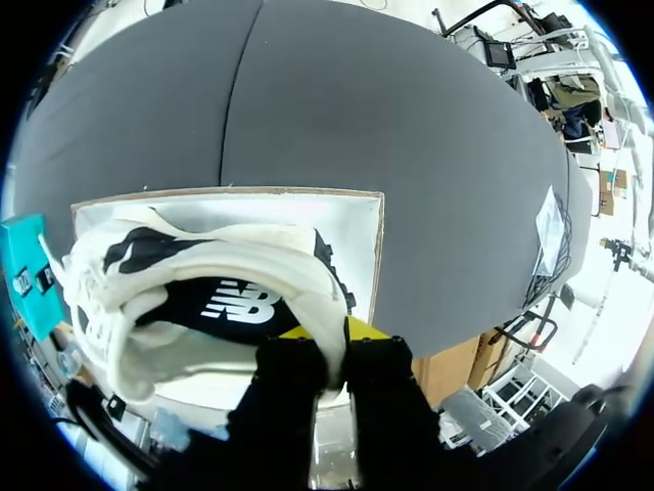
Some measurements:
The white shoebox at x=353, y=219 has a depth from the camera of 189 millimeters.
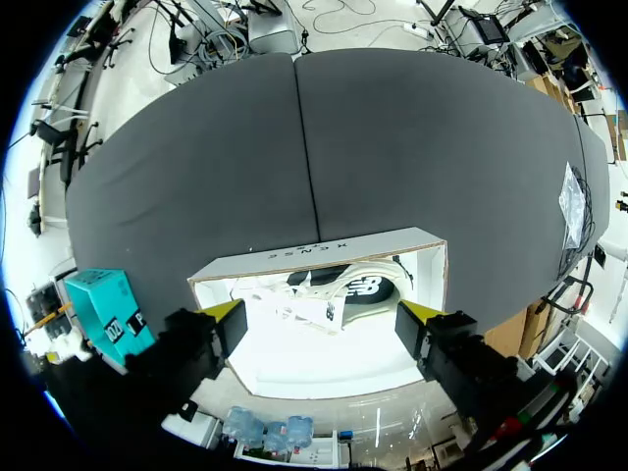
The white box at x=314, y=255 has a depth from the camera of 290 millimeters.
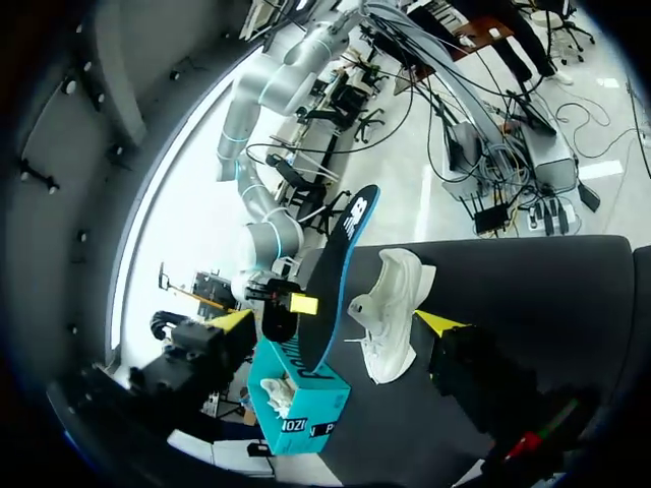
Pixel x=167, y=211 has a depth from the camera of 2646 millimeters.
